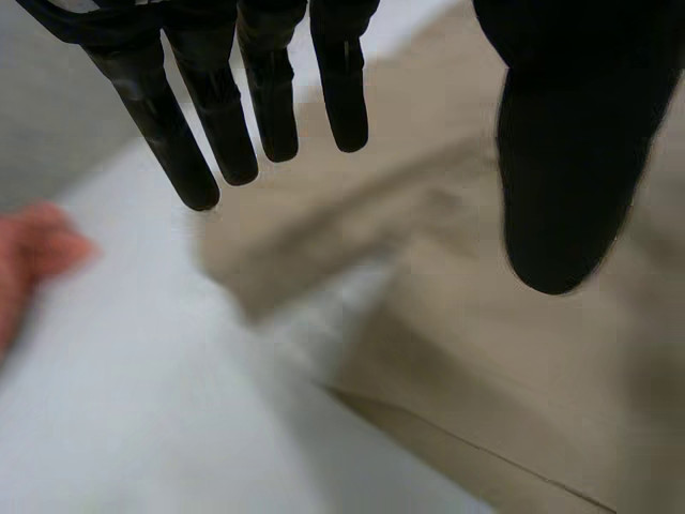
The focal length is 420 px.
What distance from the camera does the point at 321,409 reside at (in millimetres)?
245

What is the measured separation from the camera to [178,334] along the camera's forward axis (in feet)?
1.045

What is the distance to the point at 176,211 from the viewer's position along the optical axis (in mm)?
446

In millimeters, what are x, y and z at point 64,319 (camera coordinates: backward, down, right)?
(-389, 55, -261)

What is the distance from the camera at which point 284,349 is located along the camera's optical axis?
0.277m

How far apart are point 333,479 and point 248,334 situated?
115 mm

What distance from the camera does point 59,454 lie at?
0.282 meters

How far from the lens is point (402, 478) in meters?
0.208

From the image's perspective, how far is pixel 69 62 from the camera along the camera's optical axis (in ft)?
1.974

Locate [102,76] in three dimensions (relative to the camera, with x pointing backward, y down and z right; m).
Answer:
(-0.632, -0.280, -0.366)

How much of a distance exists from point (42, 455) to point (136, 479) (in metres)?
0.089

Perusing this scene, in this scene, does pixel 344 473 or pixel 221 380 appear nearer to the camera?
pixel 344 473

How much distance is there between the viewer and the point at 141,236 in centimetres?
44.0

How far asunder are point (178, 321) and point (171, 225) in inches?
5.52

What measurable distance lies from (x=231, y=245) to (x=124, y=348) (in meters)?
0.117

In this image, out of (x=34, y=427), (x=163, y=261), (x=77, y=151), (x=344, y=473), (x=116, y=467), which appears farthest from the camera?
(x=77, y=151)

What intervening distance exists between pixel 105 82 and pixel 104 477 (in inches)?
23.46

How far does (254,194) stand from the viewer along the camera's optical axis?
405 mm

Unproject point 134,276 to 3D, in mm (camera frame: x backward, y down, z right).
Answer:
(-393, 15, -196)

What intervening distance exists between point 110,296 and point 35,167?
0.378 metres

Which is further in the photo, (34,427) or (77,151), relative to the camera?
(77,151)

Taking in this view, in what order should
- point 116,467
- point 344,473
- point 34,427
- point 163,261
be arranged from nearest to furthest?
point 344,473 < point 116,467 < point 34,427 < point 163,261
